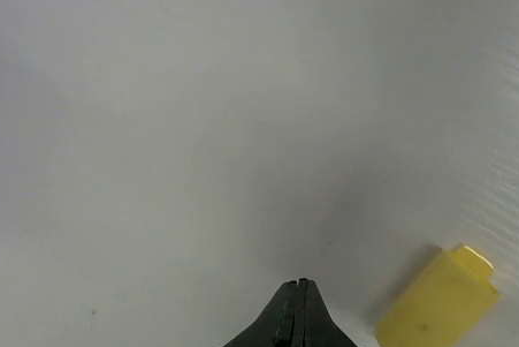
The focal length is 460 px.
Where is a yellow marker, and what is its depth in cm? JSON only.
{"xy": [452, 293], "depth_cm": 14.4}
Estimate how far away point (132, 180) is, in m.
0.192
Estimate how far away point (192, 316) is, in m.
0.194
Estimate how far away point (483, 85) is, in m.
0.147
